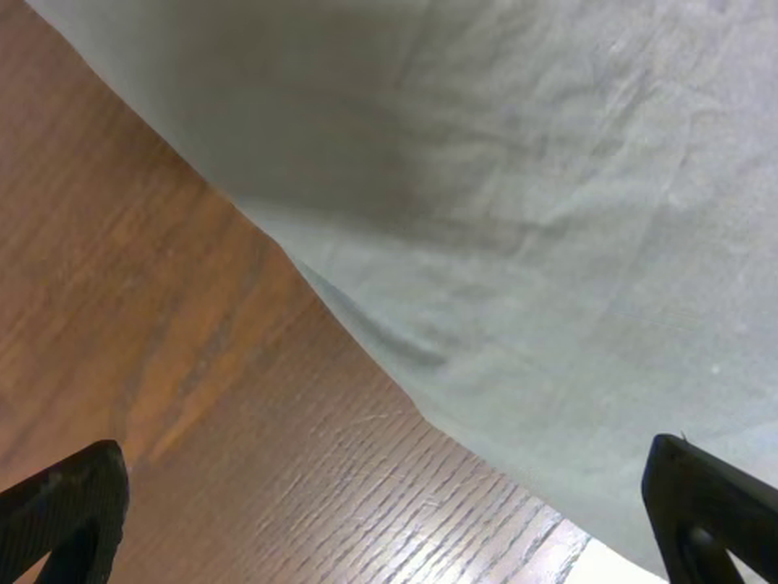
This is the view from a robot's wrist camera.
Prompt: Which side would I find the grey cloth near x=571, y=187 on relative to my fingers, left or right?
Response: right

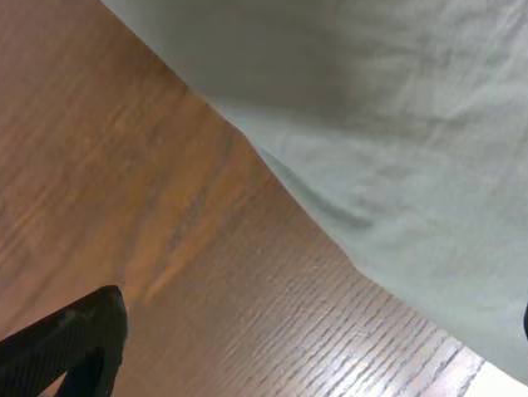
Prompt: Which side would I find the grey cloth near x=469, y=89 on relative to my fingers, left or right?
Response: right

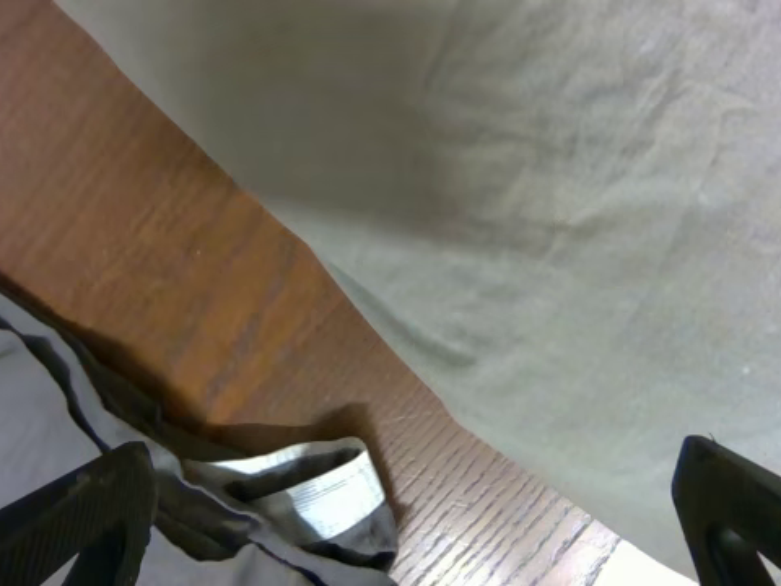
Prompt: Which side would I find the grey cloth near x=4, y=422 on relative to my fingers, left or right?
Response: left

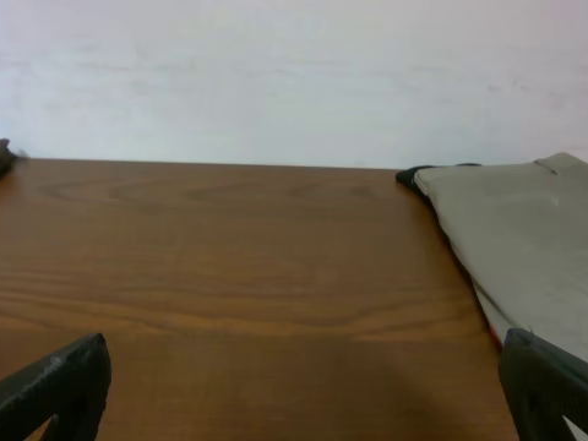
Prompt: Which side would I find the grey cloth near x=576, y=250 on relative to my fingers, left or right?
Response: right

